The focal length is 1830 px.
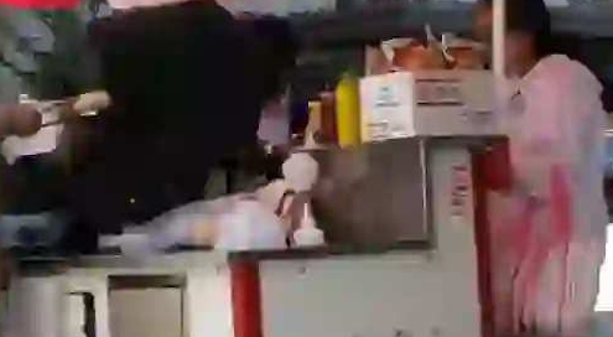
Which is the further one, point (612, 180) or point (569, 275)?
point (612, 180)

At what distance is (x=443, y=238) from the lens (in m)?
5.35

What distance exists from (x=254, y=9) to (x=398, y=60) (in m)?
2.66

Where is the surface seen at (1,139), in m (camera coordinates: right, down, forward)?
(-0.95, -0.09, 5.65)

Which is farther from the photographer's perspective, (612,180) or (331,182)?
(612,180)

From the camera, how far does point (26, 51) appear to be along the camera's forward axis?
3013 cm

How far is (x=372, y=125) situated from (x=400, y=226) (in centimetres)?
36

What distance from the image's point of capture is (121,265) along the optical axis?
541 centimetres

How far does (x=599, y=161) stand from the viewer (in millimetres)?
5826

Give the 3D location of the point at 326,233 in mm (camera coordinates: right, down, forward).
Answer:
(59, 195, 5537)

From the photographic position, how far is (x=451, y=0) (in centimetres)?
3513

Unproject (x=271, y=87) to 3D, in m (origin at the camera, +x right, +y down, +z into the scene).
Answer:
(-0.11, -0.27, 6.00)

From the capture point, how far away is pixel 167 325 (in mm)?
5299

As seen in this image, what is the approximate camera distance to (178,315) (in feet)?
17.3

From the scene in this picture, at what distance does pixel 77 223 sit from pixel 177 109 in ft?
1.57

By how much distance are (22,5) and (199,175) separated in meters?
2.34

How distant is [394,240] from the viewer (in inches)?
210

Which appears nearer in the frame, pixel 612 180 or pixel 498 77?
pixel 498 77

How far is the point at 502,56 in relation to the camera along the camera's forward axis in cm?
591

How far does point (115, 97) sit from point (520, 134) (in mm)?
1268

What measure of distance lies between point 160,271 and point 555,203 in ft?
4.16
